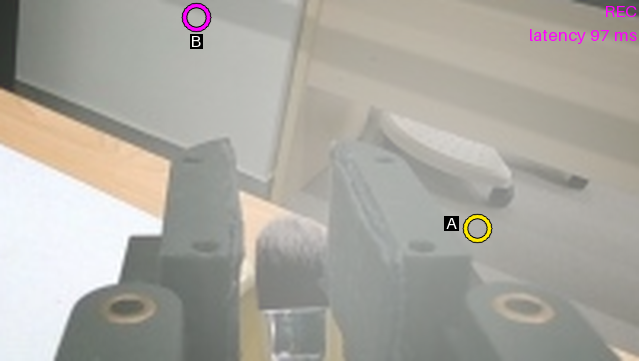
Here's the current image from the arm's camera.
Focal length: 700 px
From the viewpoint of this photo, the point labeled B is 1.52 meters away.
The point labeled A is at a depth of 1.75 meters.
